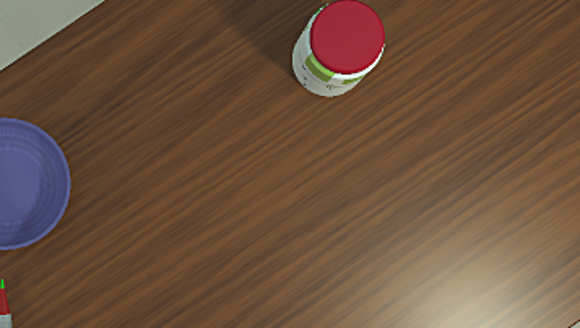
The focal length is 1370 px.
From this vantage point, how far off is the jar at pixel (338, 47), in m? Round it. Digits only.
1.2

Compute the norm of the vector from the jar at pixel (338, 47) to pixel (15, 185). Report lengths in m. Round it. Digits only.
0.3

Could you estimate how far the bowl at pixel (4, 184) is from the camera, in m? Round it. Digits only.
1.3

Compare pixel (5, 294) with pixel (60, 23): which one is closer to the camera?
pixel (5, 294)

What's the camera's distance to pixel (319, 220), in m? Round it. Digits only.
1.3

